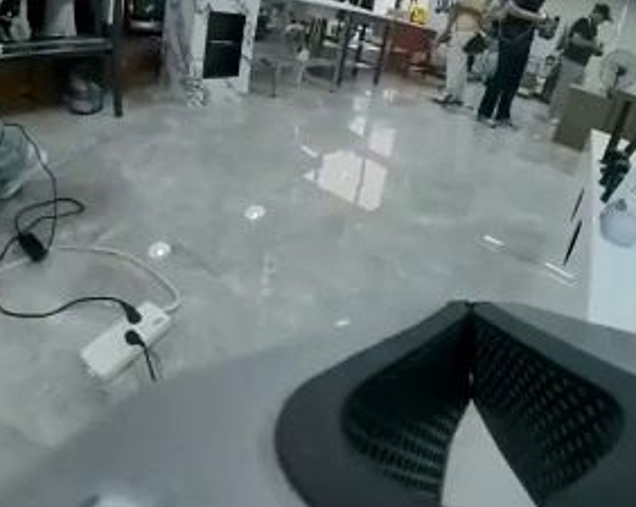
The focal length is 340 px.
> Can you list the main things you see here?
There is a white power strip with black plugs and cables, a dark perforated gripper, tables, a fan, and some people standing in the background.
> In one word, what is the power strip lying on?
Floor
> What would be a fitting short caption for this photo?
Shiny grey floor in a busy workspace
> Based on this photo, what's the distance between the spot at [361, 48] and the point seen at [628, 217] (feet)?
12.4 ft
